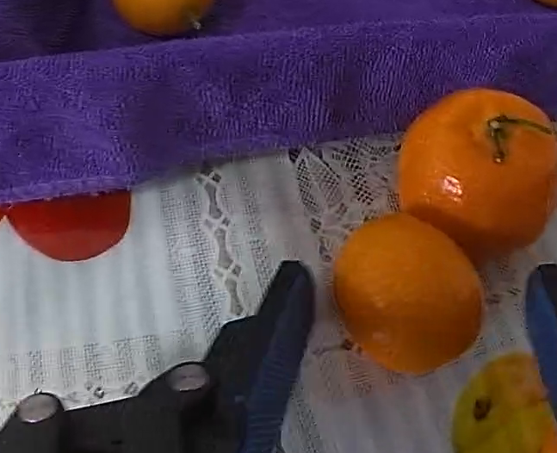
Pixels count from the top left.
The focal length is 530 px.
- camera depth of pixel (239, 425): 7.6 cm.
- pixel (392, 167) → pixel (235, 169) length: 4.5 cm.
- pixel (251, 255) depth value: 13.6 cm.
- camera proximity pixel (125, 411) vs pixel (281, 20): Pixel (125, 411).
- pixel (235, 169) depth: 14.7 cm.
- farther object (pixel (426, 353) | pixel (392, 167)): Pixel (392, 167).
